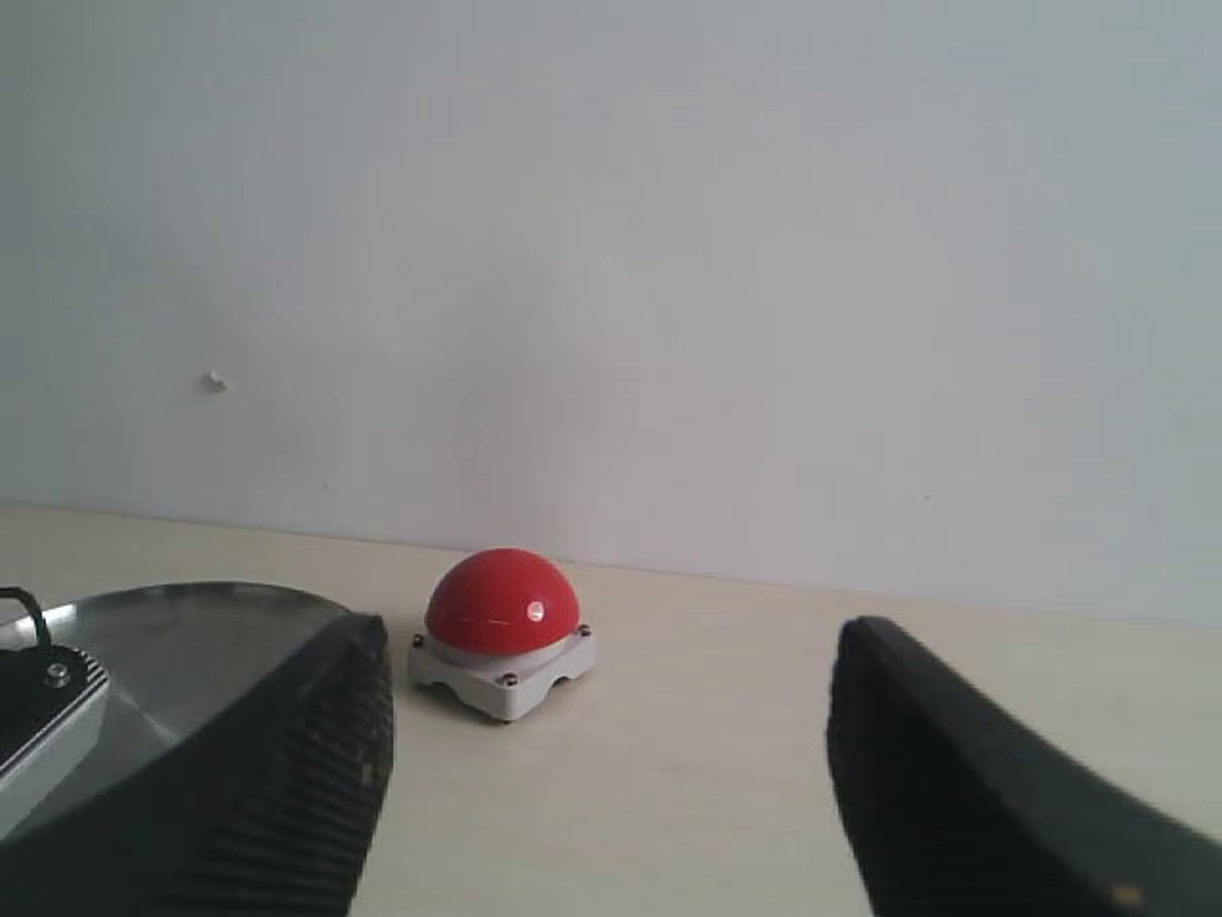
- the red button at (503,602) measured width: 3.3in
